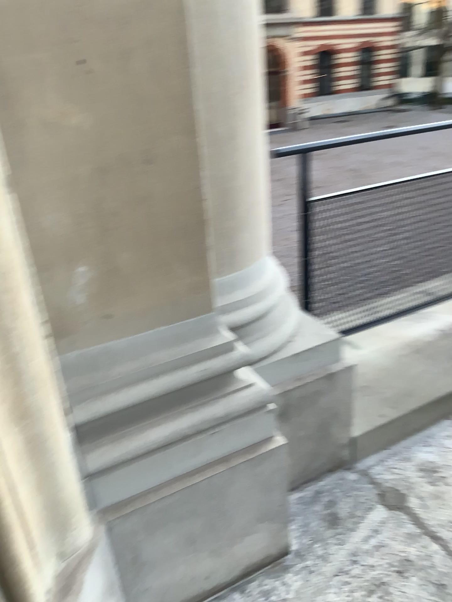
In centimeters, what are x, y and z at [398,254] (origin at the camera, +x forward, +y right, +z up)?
(225, 78, 18)

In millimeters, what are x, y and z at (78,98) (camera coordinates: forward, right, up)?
(1014, -298, 396)

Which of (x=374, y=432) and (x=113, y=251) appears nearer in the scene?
(x=113, y=251)

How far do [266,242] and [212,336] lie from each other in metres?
0.41

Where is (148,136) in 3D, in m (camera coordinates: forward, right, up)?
(1.10, -0.17, 0.35)

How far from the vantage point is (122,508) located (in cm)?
127

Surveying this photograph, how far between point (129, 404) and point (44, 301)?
15.1 inches

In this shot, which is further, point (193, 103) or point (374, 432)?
point (374, 432)

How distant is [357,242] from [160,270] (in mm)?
1157

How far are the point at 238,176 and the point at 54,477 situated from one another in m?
0.93

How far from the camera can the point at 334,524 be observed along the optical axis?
5.69 ft

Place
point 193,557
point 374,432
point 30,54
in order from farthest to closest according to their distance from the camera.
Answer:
point 374,432, point 193,557, point 30,54

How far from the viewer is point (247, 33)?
4.33 feet

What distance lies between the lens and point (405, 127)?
1.98 m

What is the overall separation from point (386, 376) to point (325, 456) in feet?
1.83

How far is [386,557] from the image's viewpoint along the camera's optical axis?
1.61 m

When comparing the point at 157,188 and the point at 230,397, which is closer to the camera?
the point at 157,188

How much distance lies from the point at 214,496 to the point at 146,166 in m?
0.90

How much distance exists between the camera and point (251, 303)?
5.18 ft

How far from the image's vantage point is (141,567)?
1.38 metres

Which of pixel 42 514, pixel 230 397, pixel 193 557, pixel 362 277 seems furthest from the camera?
pixel 362 277

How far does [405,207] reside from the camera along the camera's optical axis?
2.18 meters

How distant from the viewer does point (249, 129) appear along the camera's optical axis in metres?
1.42
